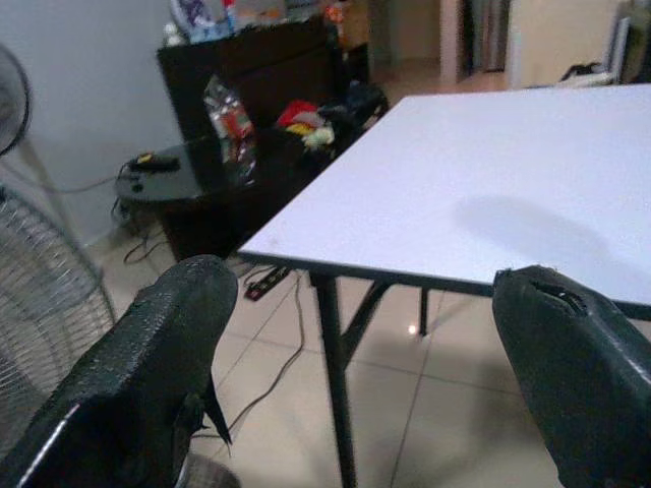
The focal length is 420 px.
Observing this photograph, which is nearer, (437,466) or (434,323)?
(437,466)

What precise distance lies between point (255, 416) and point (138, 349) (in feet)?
3.136

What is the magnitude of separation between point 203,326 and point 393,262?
1.050ft

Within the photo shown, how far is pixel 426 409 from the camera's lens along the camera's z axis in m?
0.895

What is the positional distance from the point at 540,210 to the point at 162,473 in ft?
1.453

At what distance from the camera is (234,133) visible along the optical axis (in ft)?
5.164

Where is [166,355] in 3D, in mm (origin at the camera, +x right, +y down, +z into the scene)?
(-26, 18, 66)

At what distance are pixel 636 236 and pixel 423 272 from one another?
19.3 centimetres

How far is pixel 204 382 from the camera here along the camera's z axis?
80mm

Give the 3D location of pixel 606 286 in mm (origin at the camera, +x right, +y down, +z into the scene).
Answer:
(217, 32, 322)

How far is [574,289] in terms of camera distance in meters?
0.078

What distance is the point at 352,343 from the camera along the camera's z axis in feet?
1.907

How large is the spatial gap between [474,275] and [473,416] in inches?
25.23

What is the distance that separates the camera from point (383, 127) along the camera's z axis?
2.442ft

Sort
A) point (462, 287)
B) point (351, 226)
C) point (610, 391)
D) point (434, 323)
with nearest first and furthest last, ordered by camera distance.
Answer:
point (610, 391) < point (462, 287) < point (351, 226) < point (434, 323)

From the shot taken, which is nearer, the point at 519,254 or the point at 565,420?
the point at 565,420

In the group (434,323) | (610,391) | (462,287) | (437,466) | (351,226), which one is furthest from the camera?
(434,323)

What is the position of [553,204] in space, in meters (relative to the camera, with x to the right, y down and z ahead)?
(0.235, -0.043, 0.433)

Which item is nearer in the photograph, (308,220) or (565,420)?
(565,420)

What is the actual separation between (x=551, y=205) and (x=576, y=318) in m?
0.412

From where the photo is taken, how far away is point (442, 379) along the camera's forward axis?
942 mm

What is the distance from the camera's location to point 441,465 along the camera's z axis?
815 millimetres

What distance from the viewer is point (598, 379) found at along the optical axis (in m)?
0.064
